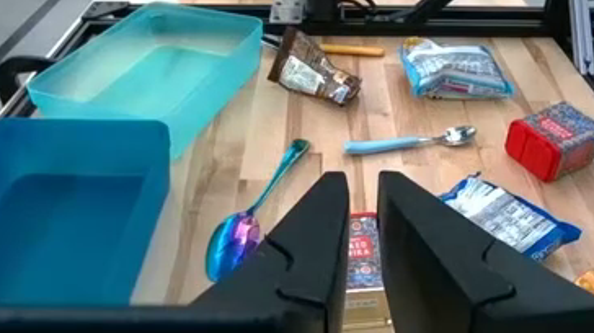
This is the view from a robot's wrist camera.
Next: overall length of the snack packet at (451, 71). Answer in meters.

Maybe 0.125 m.

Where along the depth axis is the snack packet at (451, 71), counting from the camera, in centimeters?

66.9 cm from the camera.

